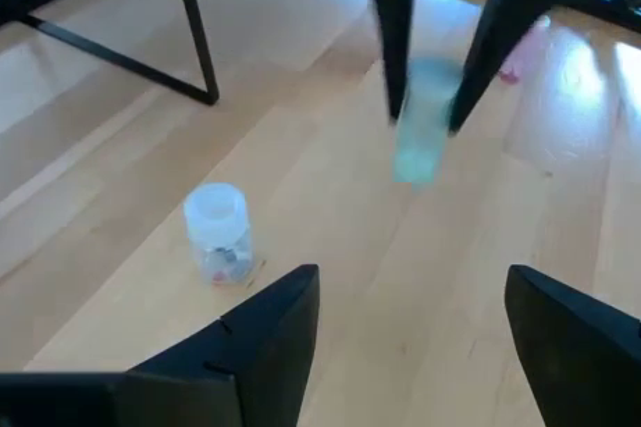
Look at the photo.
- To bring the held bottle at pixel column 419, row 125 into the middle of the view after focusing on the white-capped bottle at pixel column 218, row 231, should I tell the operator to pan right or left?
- right
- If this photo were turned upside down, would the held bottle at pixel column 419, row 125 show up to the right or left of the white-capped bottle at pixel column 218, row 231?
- left
